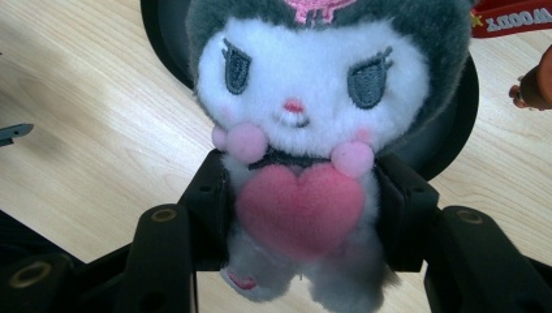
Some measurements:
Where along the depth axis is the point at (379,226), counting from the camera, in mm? ~84 mm
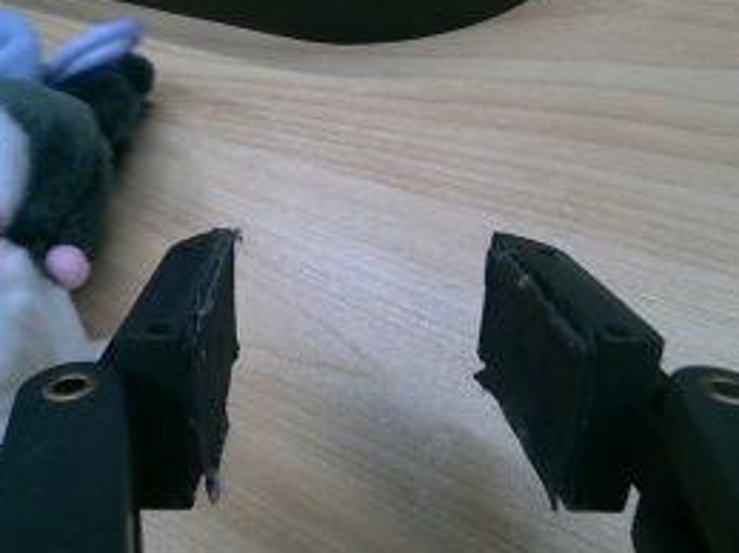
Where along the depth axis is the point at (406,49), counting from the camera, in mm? ~192 mm
